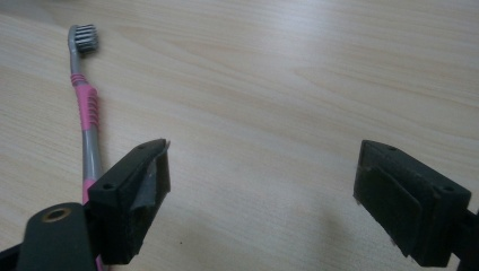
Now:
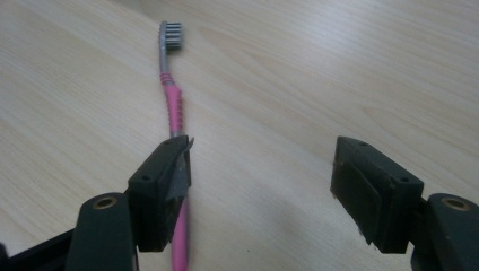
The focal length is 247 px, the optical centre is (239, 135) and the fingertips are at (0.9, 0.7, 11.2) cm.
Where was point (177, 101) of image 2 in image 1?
[88, 99]
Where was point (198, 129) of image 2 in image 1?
[119, 125]
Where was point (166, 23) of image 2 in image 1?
[76, 26]
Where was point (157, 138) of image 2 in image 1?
[68, 141]
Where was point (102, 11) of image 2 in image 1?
[7, 29]
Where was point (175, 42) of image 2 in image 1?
[87, 43]
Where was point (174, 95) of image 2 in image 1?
[85, 93]
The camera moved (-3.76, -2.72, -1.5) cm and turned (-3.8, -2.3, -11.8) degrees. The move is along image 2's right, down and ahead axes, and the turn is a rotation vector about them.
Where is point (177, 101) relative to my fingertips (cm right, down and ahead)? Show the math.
In image 1: (88, 99)
Lens distortion: small
Without the rotation = (88, 99) rotated by (3.8, 2.3, 11.8) degrees = (111, 54)
Parallax in x = 111 - 177 = -66 px
Pixels from centre = 111 - 239 = -128 px
Depth = (focal length * move right - pixels from centre * move ahead) / parallax = (247 * (-3.76) - (-128) * (-1.5)) / (-66) = (-928.72 - 192) / (-66) = -1120.72 / (-66) = 17.0 cm
Right of the camera = (x - centre x) * depth / focal length = (177 - 239) * 17.0 / 247 = -4.3 cm
Down from the camera = (y - centre y) * depth / focal length = (101 - 135) * 17.0 / 247 = -2.3 cm
Offset = (right, down, depth) - fingertips = (-4.3, -2.3, 17.0) - (0.9, 0.7, 11.2) = (-5.2, -3.0, 5.8) cm
If I closed now, would that point be between the fingertips? no
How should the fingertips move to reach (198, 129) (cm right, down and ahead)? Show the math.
In image 1: (119, 125)
Lens distortion: small
Without the rotation = (119, 125) rotated by (3.8, 2.3, 11.8) degrees = (136, 86)
Parallax in x = 136 - 198 = -62 px
Pixels from centre = 136 - 239 = -103 px
Depth = (focal length * move right - pixels from centre * move ahead) / parallax = (247 * (-3.76) - (-103) * (-1.5)) / (-62) = (-928.72 - 154.5) / (-62) = -1083.22 / (-62) = 17.5 cm
Right of the camera = (x - centre x) * depth / focal length = (198 - 239) * 17.5 / 247 = -2.9 cm
Down from the camera = (y - centre y) * depth / focal length = (129 - 135) * 17.5 / 247 = -0.4 cm
Offset = (right, down, depth) - fingertips = (-2.9, -0.4, 17.5) - (0.9, 0.7, 11.2) = (-3.8, -1.1, 6.3) cm
If I closed now, would that point be between the fingertips? no
